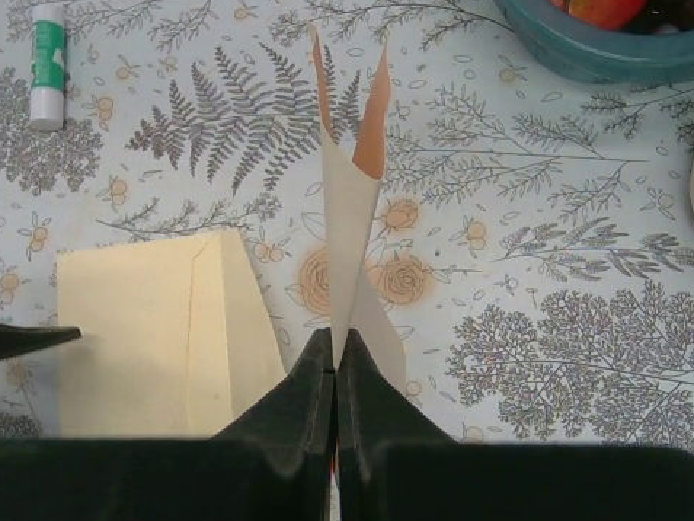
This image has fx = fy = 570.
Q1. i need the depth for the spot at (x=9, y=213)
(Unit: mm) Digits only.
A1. 376

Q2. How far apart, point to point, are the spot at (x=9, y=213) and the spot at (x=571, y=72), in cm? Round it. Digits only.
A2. 37

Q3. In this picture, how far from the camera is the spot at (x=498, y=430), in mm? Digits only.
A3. 313

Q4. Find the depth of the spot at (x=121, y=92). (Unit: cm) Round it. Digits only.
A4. 38

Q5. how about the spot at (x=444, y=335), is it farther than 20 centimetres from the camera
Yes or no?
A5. yes

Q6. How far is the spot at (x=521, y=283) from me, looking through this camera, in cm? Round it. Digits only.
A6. 32

